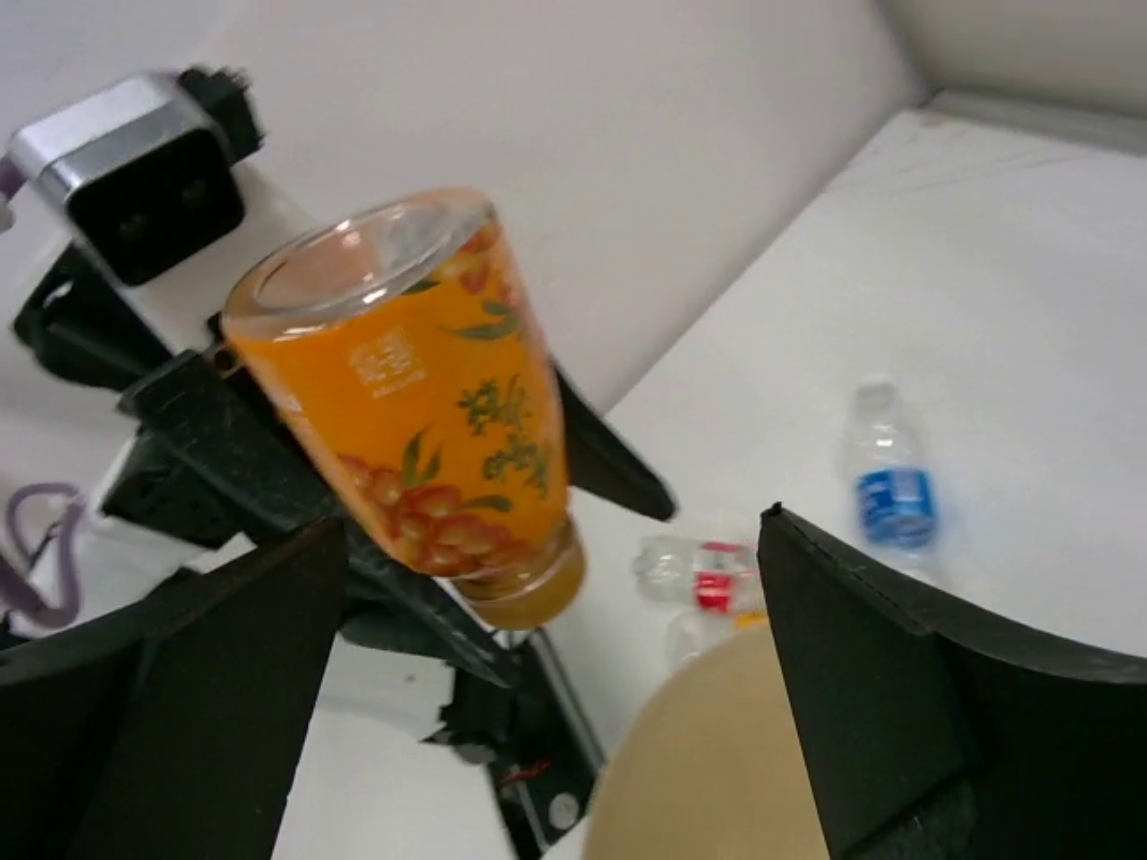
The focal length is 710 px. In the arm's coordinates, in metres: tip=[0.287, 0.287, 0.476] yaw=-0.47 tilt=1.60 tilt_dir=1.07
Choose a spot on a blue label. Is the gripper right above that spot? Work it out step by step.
Blue label: at (898, 515)
Spot straight below the gripper: below the picture
Gap right in the picture ≈ 0.012 m
Gap up in the picture ≈ 0.217 m
Picture right, in the arm's axes = (cos(yaw), sin(yaw)) = (cos(-0.47), sin(-0.47)) = (0.892, -0.453)
Picture up, in the arm's axes = (-sin(yaw), cos(yaw)) = (0.453, 0.892)
Move = gap right · picture right + gap up · picture up = 0.012 · (0.892, -0.453) + 0.217 · (0.453, 0.892) = (0.109, 0.188) m
New position = tip + move = (0.287, 0.287) + (0.109, 0.188) = (0.396, 0.475) m
Distance to move = √(0.109² + 0.188²) = 0.217 m
Lined up (within 0.02 m)? 0.217 ≥ 0.02, so no
